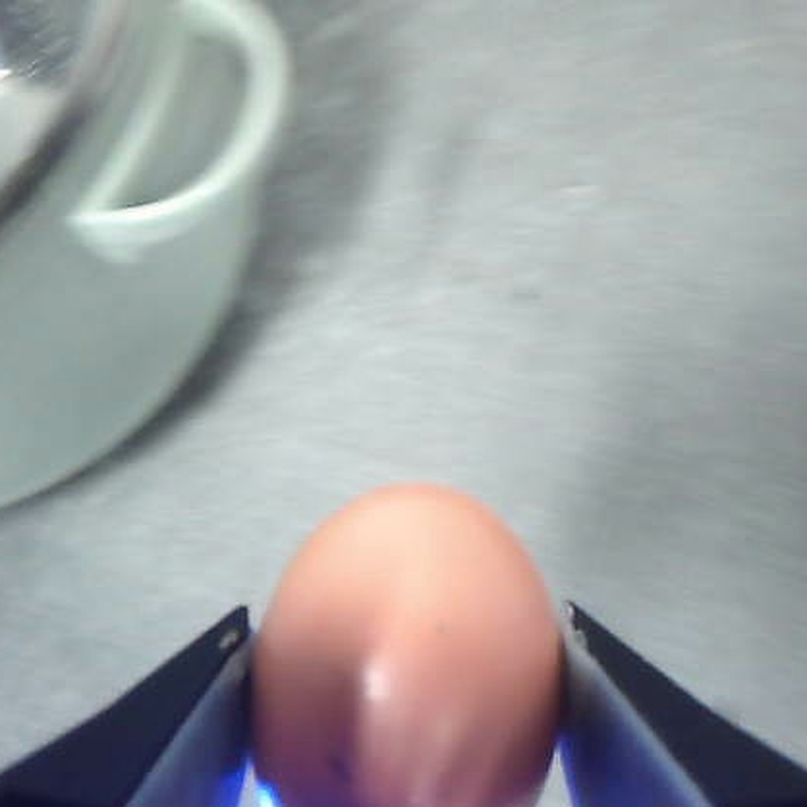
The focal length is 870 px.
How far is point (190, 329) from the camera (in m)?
0.29
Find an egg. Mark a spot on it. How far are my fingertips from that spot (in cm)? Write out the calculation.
Where the fingertips would meet: pixel (404, 628), depth ≈ 13.4 cm
Egg: pixel (410, 641), depth ≈ 11.0 cm
Ahead = object depth - fingertip depth = 11.0 - 13.4 = -2.4 cm
Right of the fingertips ≈ 0.1 cm
Down from the fingertips ≈ -0.3 cm
Total distance = √(ahead² + right² + down²) = √((-2.4)² + 0.1² + (-0.3)²) = 2.4 cm
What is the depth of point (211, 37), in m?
0.23
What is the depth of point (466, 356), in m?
0.33
